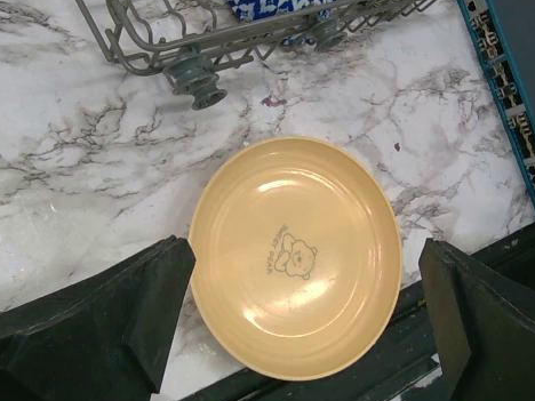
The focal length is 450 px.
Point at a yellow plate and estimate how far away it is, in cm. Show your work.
Location: (295, 242)
Edges: (290, 137), (301, 380)
Size in the image = sqrt((301 - 290)^2 + (380 - 137)^2) = 243 px
True size ≈ 19.7 cm
Depth = focal length * true size / size in the image = 450 * 19.7 / 243 = 36.5 cm
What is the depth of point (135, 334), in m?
0.108
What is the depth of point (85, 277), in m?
0.309
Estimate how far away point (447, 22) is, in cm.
56.3
